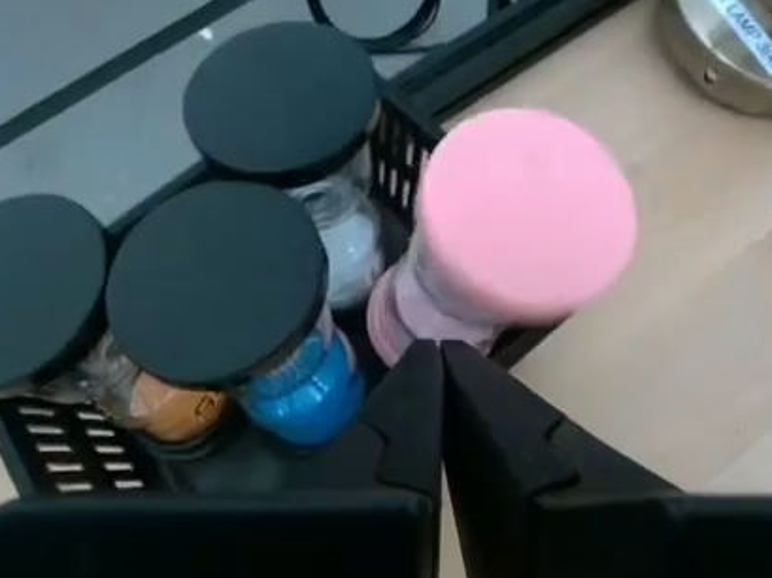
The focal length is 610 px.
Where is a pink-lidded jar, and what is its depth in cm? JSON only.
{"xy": [527, 214], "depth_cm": 11.6}
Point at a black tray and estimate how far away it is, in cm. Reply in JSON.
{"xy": [51, 446], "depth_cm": 16.8}
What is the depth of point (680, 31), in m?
0.239
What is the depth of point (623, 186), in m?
0.120
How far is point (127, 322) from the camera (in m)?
0.122
